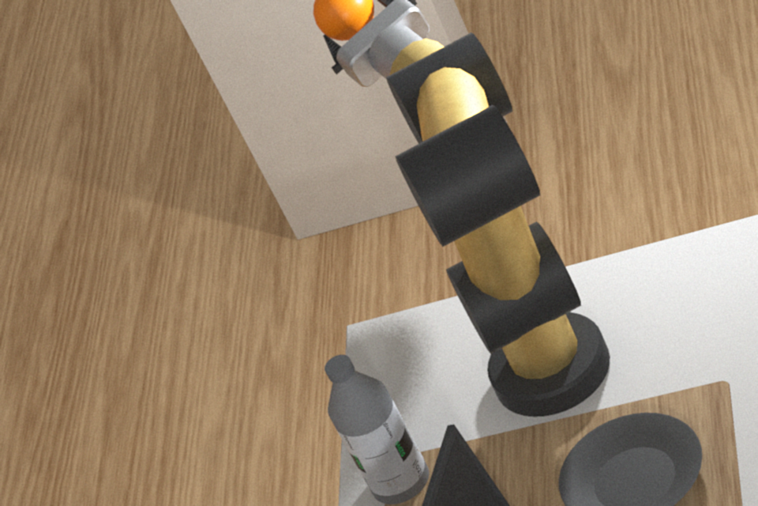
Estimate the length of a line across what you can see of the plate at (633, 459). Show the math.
True size ~ 15.2 cm
Edges: (565, 459), (701, 459)
Size in the image = 701 - 565 = 136 px
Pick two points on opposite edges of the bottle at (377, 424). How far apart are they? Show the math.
True size ~ 6.8 cm
Edges: (344, 442), (399, 413)
Size in the image = sqrt((399 - 344)**2 + (442 - 413)**2) = 62 px
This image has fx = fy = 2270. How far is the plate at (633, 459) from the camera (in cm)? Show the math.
Depth = focal length * true size / size in the image = 2270 * 15.2 / 136 = 253.7 cm
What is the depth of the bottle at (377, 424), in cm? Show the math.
Depth = focal length * true size / size in the image = 2270 * 6.8 / 62 = 249.0 cm
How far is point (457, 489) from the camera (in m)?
2.248
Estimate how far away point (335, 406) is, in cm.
244.1
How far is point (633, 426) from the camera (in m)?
2.445
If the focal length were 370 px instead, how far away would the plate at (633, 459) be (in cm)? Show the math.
Depth = focal length * true size / size in the image = 370 * 15.2 / 136 = 41.4 cm
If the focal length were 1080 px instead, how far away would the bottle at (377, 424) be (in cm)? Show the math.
Depth = focal length * true size / size in the image = 1080 * 6.8 / 62 = 118.5 cm
